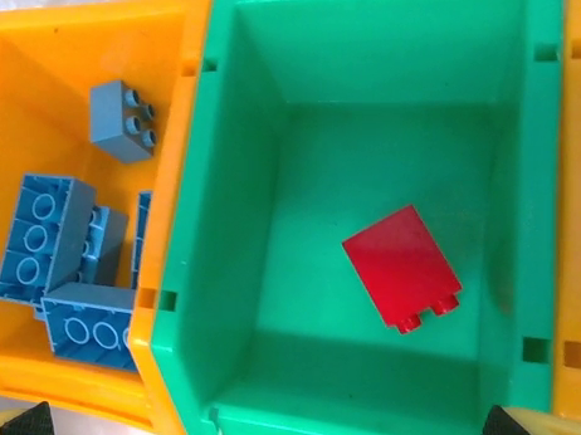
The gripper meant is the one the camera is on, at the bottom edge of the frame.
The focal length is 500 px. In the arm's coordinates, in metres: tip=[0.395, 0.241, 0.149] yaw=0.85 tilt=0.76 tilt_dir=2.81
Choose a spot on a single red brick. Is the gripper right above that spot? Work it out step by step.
Single red brick: pixel (403, 267)
Where the gripper would land: (363, 398)
Gap right in the picture ≈ 0.022 m
Gap up in the picture ≈ 0.050 m
Picture right, in the arm's axes = (cos(yaw), sin(yaw)) = (cos(0.85), sin(0.85)) = (0.660, 0.751)
Picture up, in the arm's axes = (-sin(yaw), cos(yaw)) = (-0.751, 0.660)
Move = gap right · picture right + gap up · picture up = 0.022 · (0.660, 0.751) + 0.050 · (-0.751, 0.660) = (-0.023, 0.050) m
Goal = tip + move = (0.395, 0.241) + (-0.023, 0.050) = (0.372, 0.291) m
Length of the move = √((-0.023)² + 0.050²) = 0.055 m
Lined up (within 0.02 m)? 0.055 ≥ 0.02, so no
